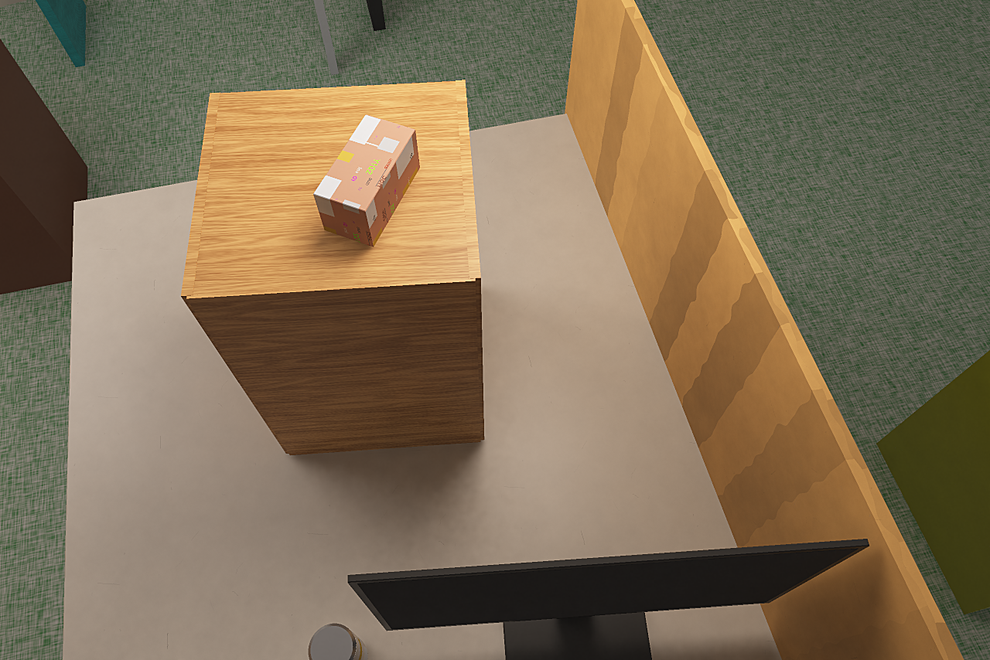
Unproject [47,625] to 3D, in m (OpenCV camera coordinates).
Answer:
(-1.164, 0.770, 2.010)

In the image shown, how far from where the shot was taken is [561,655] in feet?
3.81

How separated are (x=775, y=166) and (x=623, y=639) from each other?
2.09 m

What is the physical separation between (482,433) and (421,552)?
0.22m

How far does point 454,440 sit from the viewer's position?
1.32 meters

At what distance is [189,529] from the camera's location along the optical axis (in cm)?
126.4

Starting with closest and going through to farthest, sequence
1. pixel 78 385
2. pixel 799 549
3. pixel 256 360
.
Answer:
pixel 799 549
pixel 256 360
pixel 78 385

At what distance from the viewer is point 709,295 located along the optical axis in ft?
3.78

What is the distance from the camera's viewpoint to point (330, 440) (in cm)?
127.9

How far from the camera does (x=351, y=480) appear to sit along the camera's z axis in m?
1.30

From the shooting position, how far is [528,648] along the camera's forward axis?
1.17m

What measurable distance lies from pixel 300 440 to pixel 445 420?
0.808ft

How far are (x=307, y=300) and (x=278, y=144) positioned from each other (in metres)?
0.23

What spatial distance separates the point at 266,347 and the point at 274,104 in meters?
0.32

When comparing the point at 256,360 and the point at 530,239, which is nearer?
the point at 256,360

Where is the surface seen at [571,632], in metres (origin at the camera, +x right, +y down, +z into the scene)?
(0.116, 0.462, 1.179)

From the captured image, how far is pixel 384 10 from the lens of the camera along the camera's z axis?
10.420ft

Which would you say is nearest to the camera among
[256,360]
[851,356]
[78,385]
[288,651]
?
[256,360]

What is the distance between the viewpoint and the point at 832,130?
2.86 meters

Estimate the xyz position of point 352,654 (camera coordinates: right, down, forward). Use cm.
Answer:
(-19.6, 44.6, 105.9)

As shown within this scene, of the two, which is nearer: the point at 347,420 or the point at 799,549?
the point at 799,549

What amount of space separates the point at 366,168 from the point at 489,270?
0.65 m

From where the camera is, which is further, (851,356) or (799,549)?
(851,356)
